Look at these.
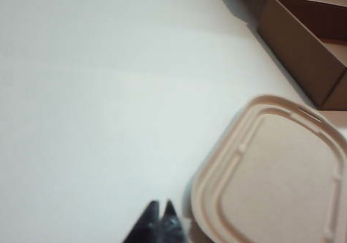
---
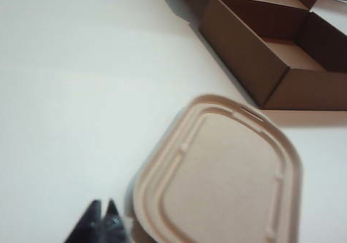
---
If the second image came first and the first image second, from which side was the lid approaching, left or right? Left
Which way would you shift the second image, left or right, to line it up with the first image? Right
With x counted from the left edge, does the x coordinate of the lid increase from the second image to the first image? Yes
